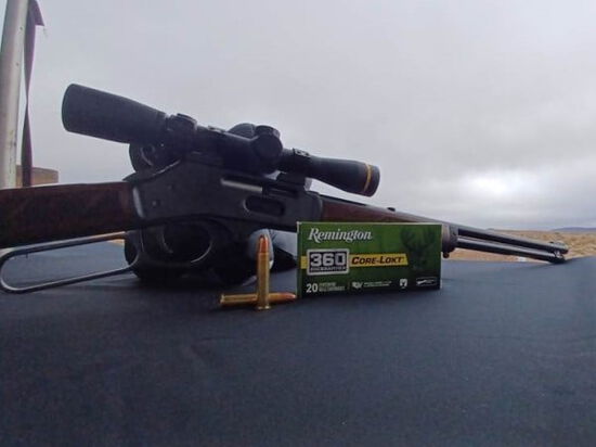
depth to the rifle scope at x=205, y=140 (mm): 344
the spot at pixel x=372, y=214 distance from lens (mm): 433
distance to the green cardboard box at x=367, y=257 minus distance to the spot at pixel x=1, y=200 (mm): 92
camera depth of the spot at pixel x=91, y=129 (mm): 309
lens-to-spot at pixel x=256, y=155 distance (mm): 358
est. distance the rifle scope at x=205, y=140 to the green cardboard box at x=367, y=257 (mm): 179
